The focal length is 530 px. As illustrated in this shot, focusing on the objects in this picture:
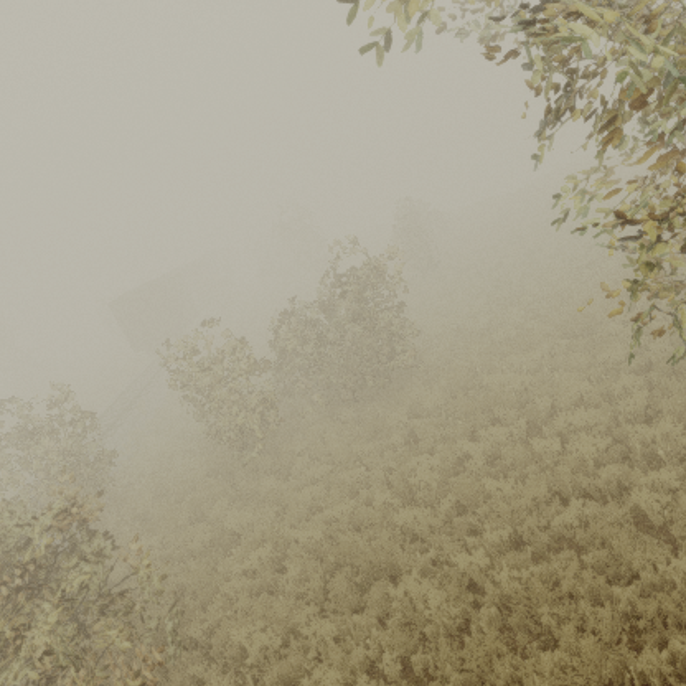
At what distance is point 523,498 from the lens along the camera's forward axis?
8484mm

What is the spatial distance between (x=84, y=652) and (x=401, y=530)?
17.7 feet

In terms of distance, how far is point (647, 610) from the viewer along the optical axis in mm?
6106

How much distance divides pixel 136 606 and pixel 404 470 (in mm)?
5599

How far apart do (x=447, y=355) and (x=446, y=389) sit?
2539 millimetres

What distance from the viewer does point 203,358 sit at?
47.4 ft

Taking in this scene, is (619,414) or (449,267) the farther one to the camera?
(449,267)

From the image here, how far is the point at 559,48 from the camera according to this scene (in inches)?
143

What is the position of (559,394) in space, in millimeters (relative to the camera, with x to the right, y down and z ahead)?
(4784, 1156, 11662)

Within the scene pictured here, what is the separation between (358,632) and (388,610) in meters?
0.59

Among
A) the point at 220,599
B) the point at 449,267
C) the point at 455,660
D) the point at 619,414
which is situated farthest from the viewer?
the point at 449,267

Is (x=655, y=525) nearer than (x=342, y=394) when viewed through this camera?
Yes

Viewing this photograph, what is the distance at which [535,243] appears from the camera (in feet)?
83.8

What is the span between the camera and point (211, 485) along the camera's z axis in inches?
539

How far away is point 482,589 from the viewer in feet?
26.2

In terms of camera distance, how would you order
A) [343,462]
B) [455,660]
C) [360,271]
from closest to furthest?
[455,660], [343,462], [360,271]

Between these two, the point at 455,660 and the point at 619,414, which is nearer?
the point at 455,660

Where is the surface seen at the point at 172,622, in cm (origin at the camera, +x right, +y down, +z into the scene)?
(-298, 488, 922)

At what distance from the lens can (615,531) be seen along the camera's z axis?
7201 mm

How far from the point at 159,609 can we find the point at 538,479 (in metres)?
7.54

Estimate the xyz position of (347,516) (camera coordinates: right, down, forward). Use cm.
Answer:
(8, 350, 1062)

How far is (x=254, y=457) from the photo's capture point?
47.5ft
